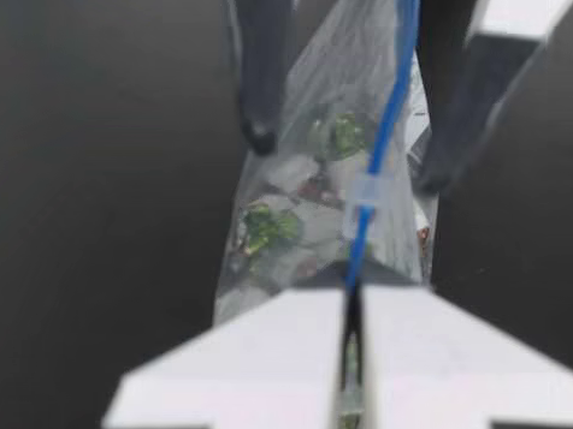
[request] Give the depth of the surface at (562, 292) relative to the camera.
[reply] 32.8 centimetres
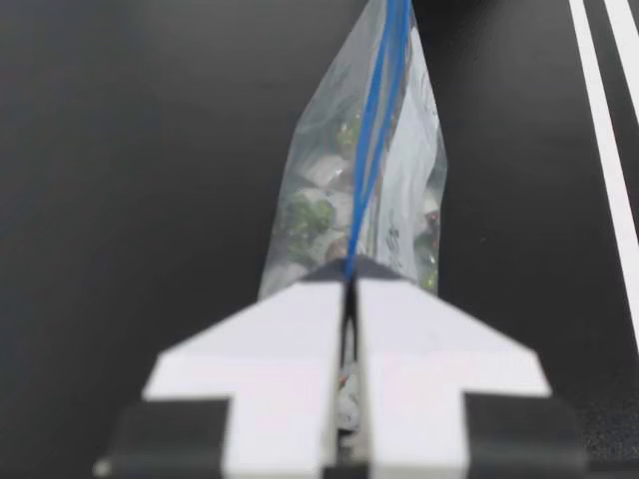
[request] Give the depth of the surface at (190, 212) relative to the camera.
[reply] 33.6 centimetres
